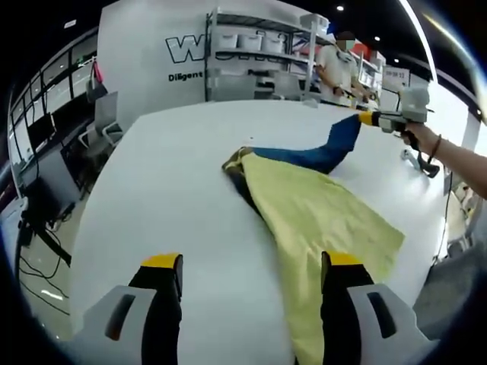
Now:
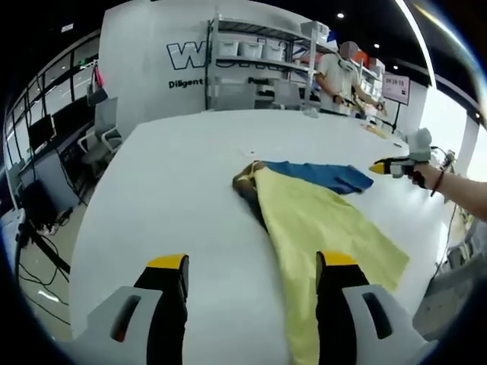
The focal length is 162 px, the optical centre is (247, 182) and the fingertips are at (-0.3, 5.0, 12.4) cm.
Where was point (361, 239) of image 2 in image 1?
[355, 217]
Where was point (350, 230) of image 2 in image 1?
[342, 210]
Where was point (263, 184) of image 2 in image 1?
[251, 169]
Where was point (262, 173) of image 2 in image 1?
[249, 159]
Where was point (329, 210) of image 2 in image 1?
[320, 191]
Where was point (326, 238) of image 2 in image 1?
[318, 218]
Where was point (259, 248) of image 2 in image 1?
[250, 230]
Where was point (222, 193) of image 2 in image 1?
[215, 180]
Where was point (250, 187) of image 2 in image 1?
[238, 173]
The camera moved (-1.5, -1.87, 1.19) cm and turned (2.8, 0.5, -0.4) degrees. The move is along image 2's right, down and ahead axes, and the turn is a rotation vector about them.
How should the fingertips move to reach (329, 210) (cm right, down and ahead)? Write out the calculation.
Match in image 1: (320, 191)
Lens distortion: small
Without the rotation = (320, 191) rotated by (-2.8, -0.5, 0.4) degrees = (319, 199)
Disparity in y = 199 − 210 = -11 px
Pixels from centre = 199 − 182 = 17 px
Depth = (focal length × move down − pixels from centre × move ahead) ÷ disparity = (162 × (-1.87) − 17 × 1.19) ÷ (-11) = (-302.94 − 20.23) ÷ (-11) = -323.17 ÷ (-11) = 29.4 cm
Right of the camera ≈ 16.8 cm
Down from the camera ≈ 5.6 cm
Offset = (right, down, depth) − fingertips = (16.8, 5.6, 29.4) − (-0.3, 5.0, 12.4) = (17.1, 0.6, 17.0) cm
Between the fingers? no
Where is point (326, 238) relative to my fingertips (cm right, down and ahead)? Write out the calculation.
Match in image 1: (318, 218)
Lens distortion: too large to triangulate
Estimated depth ≈ 23.7 cm
Right of the camera ≈ 13.3 cm
Down from the camera ≈ 9.4 cm
Offset = (right, down, depth) − fingertips = (13.3, 9.4, 23.7) − (-0.3, 5.0, 12.4) = (13.6, 4.4, 11.3) cm
Between the fingers? no
